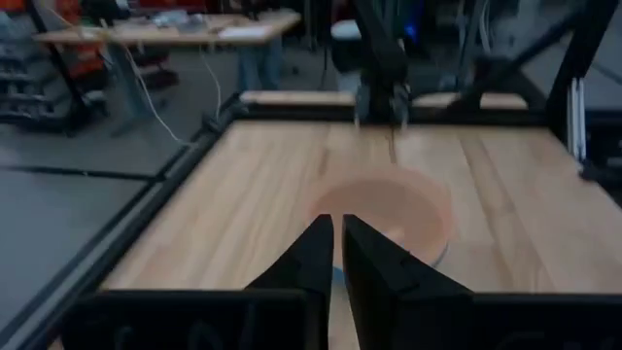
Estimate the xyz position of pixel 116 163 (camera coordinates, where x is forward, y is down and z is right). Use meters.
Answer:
(2.552, -0.119, -1.610)

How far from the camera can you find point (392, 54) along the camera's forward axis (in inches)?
25.94

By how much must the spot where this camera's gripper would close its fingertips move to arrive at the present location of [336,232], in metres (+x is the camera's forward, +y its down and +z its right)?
(0.333, 0.057, 0.023)

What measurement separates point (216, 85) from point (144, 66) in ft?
2.856

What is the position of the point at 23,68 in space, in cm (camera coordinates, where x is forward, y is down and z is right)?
(272.6, -96.0, -253.1)

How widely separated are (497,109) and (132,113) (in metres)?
3.501

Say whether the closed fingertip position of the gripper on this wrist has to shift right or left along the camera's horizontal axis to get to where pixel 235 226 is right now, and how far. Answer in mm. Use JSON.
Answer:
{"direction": "left", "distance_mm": 132}

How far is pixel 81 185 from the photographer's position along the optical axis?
236.3 centimetres

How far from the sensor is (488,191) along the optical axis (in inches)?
20.43

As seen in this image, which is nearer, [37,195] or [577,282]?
[577,282]

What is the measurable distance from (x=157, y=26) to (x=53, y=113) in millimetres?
1491

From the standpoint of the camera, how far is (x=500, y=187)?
526mm

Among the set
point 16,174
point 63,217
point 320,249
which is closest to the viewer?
point 320,249

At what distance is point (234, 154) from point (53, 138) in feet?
10.835

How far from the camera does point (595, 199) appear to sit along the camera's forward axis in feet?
1.599

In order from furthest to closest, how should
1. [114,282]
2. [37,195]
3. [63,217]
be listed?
[37,195]
[63,217]
[114,282]

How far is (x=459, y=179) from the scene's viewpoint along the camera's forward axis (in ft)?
1.806

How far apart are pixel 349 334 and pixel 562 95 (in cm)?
63.2

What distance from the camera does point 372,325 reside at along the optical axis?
0.076 meters

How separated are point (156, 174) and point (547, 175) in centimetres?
244.0

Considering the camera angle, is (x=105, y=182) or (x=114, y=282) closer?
(x=114, y=282)

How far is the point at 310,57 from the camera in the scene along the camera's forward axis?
392.1 cm

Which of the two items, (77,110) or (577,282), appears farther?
(77,110)

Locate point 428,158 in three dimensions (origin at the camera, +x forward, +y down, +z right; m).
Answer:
(0.608, -0.037, 0.222)

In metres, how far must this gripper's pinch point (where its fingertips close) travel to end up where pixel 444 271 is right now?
0.347

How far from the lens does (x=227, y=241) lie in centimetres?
46.9

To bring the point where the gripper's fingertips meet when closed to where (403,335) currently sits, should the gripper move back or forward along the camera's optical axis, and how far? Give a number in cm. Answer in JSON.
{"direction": "back", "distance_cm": 5.2}
